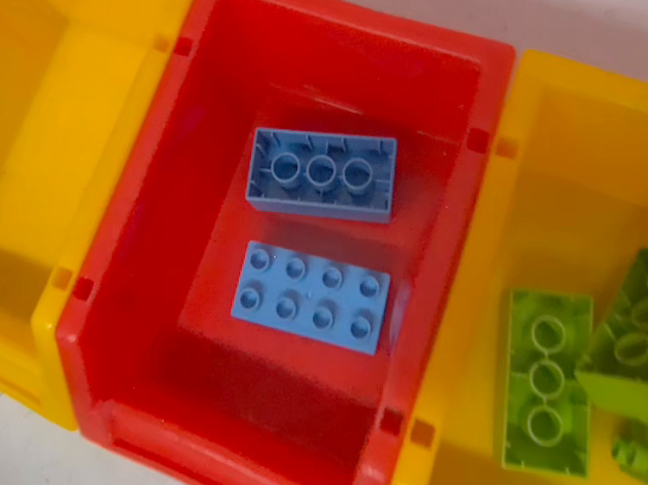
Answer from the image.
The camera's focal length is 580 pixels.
Length of the straight line joining the blue brick at x=312, y=296 and the yellow bin at x=623, y=167? Reply in plain English.

I get 13.2 cm.

What is the real-world size of the blue brick at x=312, y=296 at its longest? Reply in plain English.

6.2 cm or so.

